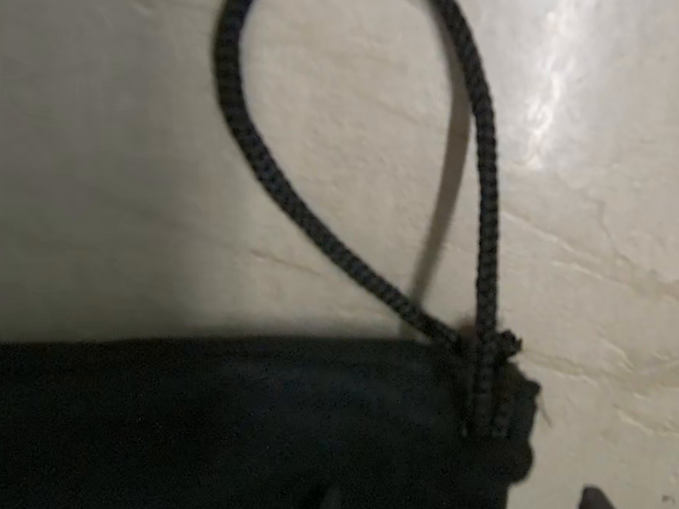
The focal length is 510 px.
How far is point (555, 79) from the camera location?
0.077 metres

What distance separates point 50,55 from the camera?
0.082 metres

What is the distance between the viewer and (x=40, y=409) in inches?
3.94

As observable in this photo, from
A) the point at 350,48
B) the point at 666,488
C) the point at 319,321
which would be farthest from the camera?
the point at 666,488

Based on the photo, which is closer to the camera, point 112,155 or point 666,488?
point 112,155

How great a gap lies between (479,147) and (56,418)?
0.271 feet

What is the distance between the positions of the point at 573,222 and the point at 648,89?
0.026 metres

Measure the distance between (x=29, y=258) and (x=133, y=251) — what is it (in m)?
0.016

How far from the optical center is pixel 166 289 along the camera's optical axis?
0.098 meters

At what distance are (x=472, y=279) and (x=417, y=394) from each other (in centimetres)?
2.2

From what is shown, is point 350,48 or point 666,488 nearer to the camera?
point 350,48

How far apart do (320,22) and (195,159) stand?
0.028 m

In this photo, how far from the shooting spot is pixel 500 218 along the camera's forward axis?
8.8cm

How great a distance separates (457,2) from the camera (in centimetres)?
7.3

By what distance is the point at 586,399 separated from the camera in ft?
0.353

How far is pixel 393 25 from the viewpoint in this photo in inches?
2.98

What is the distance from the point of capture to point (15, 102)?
0.086 meters

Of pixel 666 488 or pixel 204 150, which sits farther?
pixel 666 488

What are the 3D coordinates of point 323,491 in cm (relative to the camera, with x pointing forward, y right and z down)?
(10.1, -0.2, 4.2)

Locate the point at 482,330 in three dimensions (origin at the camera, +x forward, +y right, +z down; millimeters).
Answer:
(89, 26, 13)

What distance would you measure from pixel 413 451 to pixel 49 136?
7.7 centimetres

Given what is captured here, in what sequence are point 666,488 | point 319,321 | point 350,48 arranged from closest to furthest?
1. point 350,48
2. point 319,321
3. point 666,488

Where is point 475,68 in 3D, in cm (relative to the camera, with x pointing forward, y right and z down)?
(7.5, 2.1, -2.7)
